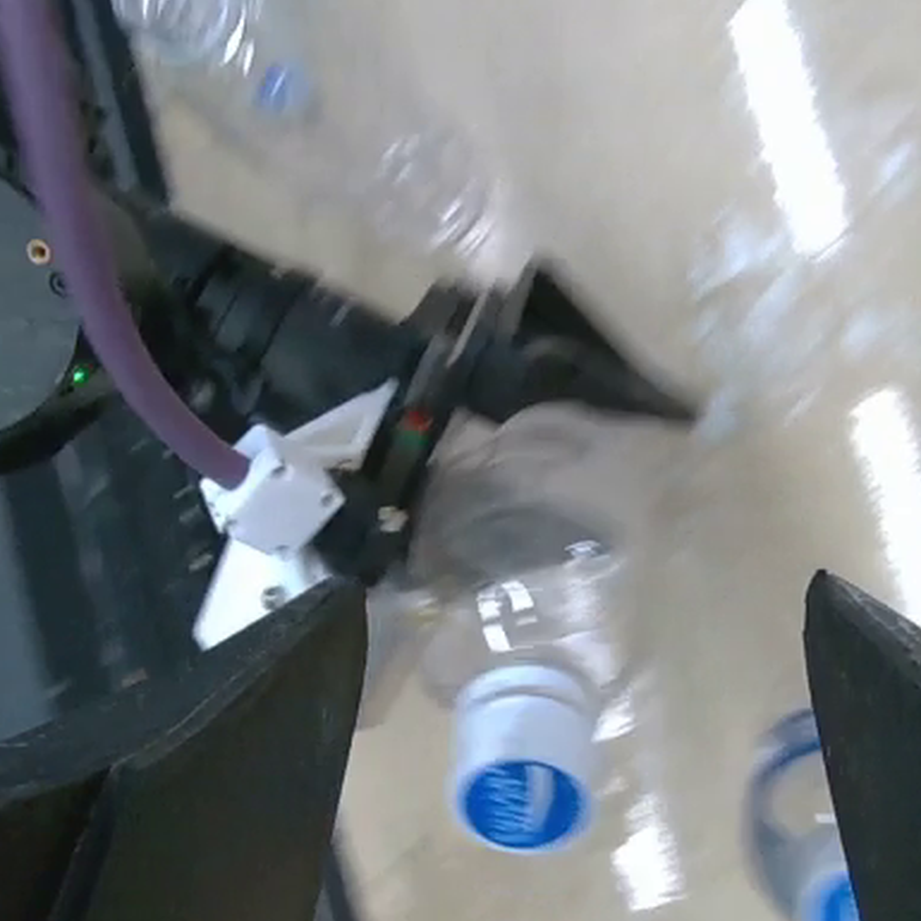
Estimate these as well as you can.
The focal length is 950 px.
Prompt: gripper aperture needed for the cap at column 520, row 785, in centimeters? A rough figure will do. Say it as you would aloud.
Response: Three centimetres

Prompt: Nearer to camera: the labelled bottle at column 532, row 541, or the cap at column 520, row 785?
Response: The cap

